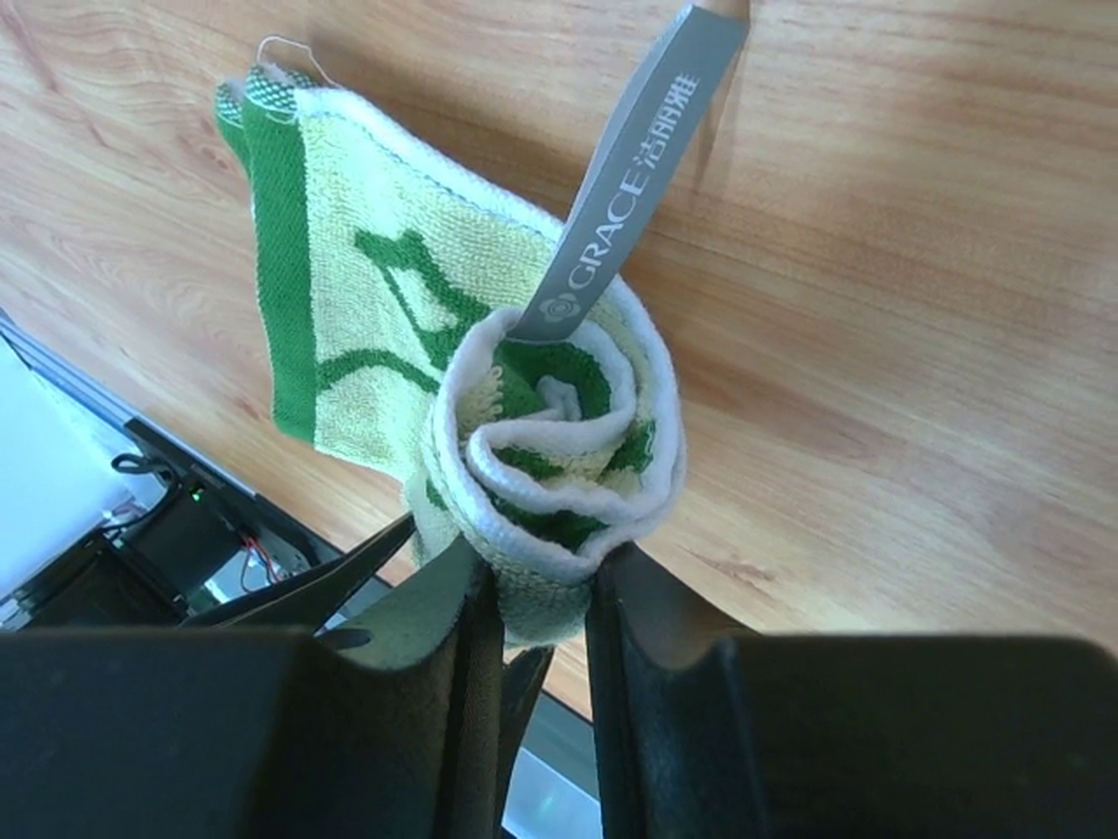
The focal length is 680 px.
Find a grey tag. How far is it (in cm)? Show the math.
Position in the image: (666, 100)
Opposite edges: (591, 161), (661, 197)
Apparent size = sqrt((661 - 591)^2 + (197 - 161)^2) = 79 px
Real size: about 1.3 cm
Depth = focal length * real size / apparent size = 680 * 1.3 / 79 = 11.2 cm
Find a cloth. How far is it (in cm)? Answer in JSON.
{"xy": [397, 263], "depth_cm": 15.2}
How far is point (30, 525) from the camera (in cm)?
70.2
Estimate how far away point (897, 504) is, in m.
0.14
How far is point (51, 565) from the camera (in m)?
0.41
